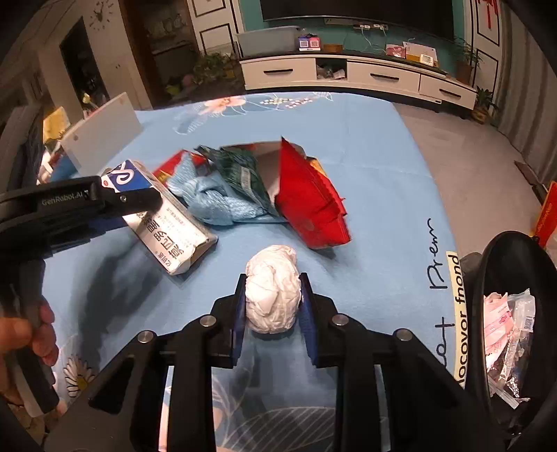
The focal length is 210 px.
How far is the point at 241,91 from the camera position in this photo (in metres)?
1.506

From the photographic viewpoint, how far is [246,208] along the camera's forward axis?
0.174 m

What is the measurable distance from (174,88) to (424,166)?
328.7 centimetres

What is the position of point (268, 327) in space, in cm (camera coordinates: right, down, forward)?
(-0.4, 5.1, 9.9)

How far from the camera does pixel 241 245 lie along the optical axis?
16.7 centimetres

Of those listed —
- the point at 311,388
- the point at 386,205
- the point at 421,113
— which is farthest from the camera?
the point at 421,113

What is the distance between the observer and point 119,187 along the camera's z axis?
15.6 cm

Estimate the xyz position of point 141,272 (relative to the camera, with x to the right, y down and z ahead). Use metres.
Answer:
(-0.121, 0.041, 0.162)

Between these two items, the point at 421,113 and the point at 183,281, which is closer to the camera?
the point at 183,281

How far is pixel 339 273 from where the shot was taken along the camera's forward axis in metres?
0.141

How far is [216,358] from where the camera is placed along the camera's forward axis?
62mm

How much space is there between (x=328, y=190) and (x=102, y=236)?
0.259 metres

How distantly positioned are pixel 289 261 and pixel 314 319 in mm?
41

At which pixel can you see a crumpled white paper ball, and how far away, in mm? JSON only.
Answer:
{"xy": [273, 291], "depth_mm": 99}

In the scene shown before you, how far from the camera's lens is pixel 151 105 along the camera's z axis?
2.157 meters

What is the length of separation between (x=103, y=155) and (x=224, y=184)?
0.387 metres

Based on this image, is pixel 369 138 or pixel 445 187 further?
pixel 445 187

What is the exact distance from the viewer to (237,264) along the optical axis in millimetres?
157
